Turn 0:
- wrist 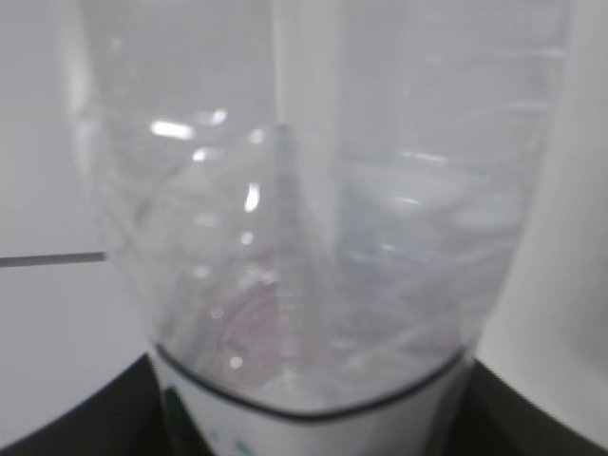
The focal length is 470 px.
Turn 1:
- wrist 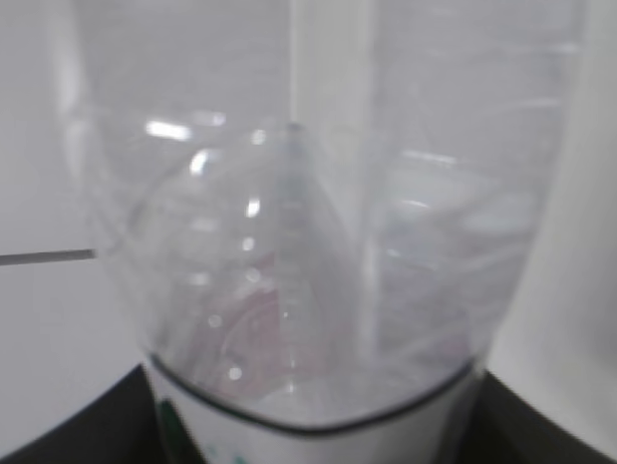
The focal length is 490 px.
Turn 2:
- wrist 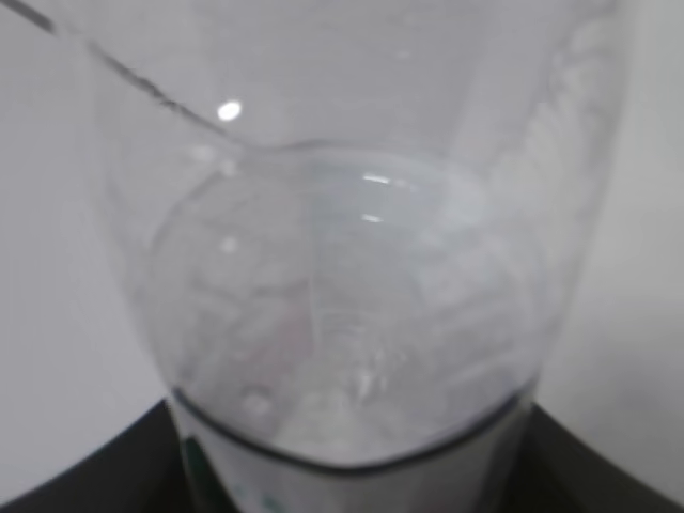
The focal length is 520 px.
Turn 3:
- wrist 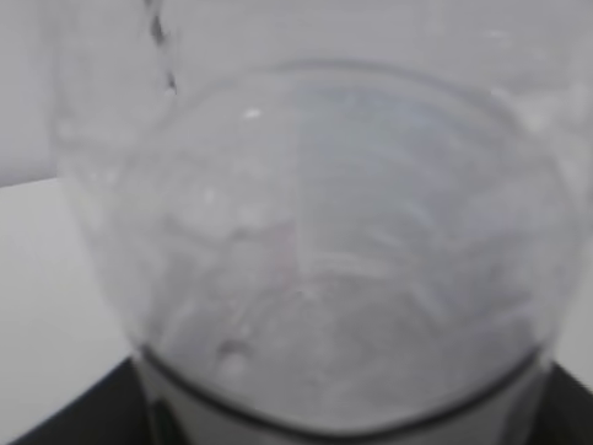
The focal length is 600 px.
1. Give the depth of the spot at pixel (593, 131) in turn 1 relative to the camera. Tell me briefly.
It's 230 millimeters away.
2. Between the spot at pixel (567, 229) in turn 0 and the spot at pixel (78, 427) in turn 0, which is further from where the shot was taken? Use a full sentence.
The spot at pixel (567, 229) in turn 0 is the farther one.
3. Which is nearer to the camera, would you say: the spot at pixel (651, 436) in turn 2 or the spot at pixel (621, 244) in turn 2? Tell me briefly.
Going with the spot at pixel (651, 436) in turn 2.
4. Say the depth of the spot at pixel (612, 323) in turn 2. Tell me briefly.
About 240 millimeters from the camera.
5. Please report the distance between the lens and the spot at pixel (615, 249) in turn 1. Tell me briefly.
It's about 223 millimeters away.
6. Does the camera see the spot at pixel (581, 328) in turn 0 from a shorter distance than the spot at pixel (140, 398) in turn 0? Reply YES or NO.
NO
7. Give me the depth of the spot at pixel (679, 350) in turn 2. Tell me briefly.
209 millimeters, roughly.
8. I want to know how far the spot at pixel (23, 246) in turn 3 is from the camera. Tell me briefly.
Close to 315 millimeters.
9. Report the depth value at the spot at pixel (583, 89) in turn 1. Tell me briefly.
Depth: 234 millimeters.
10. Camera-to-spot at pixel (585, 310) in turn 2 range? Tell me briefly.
Around 256 millimeters.
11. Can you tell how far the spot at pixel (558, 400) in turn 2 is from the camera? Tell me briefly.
Close to 243 millimeters.
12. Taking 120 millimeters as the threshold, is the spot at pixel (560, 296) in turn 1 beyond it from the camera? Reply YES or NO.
YES
